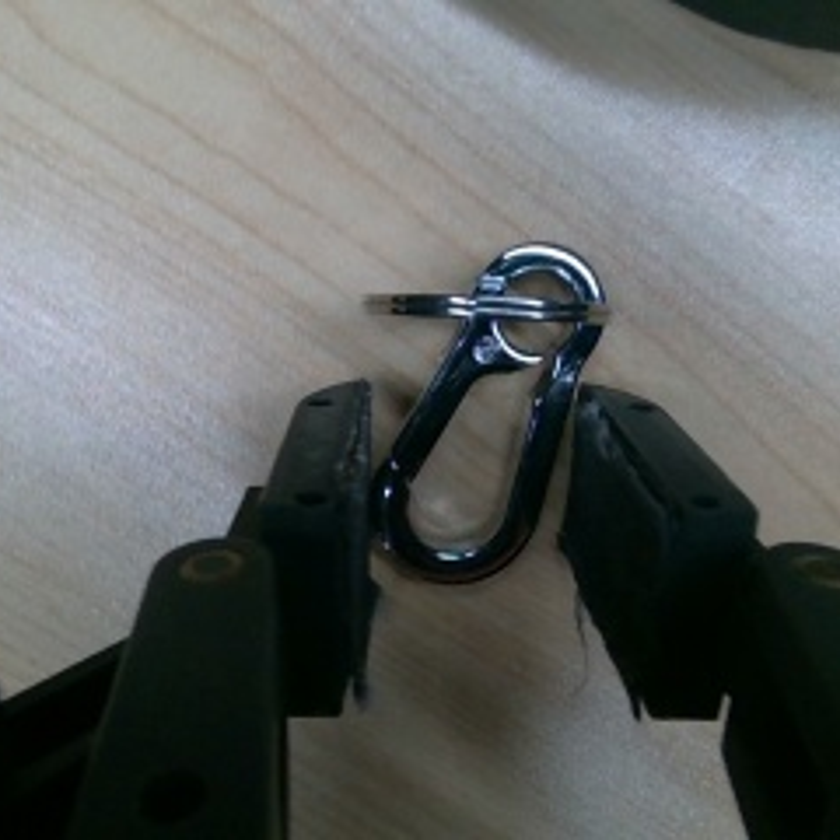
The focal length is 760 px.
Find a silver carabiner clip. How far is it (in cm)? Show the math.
Pixel: (484, 355)
Edges: (486, 271), (491, 572)
Apparent size = sqrt((491 - 486)^2 + (572 - 271)^2) = 301 px
Physical size: about 4.3 cm
Distance = focal length * physical size / apparent size = 760 * 4.3 / 301 = 10.9 cm
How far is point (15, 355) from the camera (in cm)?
10.7
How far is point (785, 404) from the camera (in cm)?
11.0
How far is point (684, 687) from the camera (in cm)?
7.7
